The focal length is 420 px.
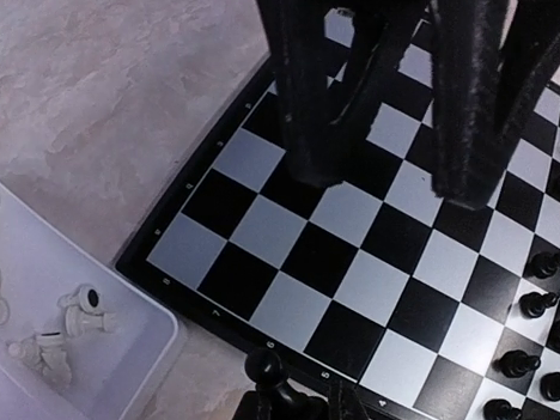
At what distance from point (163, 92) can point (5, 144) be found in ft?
0.41

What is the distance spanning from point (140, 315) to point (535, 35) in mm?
216

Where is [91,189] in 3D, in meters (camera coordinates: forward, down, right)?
(0.251, -0.012, -0.120)

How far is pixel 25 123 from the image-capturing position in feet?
0.88

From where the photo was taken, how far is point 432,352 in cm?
20.4

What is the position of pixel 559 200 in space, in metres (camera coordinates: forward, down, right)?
(0.238, -0.005, 0.185)

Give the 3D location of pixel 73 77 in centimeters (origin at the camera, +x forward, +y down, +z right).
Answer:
(28.4, -9.9, -15.7)

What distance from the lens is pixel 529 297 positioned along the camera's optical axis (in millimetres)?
210

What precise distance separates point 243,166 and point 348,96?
13.2 cm

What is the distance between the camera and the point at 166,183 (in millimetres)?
253

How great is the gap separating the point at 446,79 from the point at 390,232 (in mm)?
169

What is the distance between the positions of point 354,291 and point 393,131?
10.3 centimetres

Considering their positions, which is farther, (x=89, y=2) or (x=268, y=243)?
(x=89, y=2)

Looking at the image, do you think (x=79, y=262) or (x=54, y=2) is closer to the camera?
(x=79, y=262)

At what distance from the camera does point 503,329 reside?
0.684 ft

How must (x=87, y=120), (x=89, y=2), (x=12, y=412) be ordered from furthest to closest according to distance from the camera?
(x=89, y=2)
(x=87, y=120)
(x=12, y=412)

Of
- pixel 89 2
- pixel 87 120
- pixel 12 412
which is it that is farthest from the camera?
pixel 89 2

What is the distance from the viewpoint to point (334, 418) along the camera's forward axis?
7.6cm

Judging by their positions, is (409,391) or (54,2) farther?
(54,2)

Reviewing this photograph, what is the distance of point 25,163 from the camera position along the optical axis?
0.843 feet

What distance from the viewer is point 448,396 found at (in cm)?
19.6

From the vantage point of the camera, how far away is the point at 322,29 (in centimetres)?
10.1

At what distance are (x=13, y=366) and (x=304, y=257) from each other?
0.19 meters
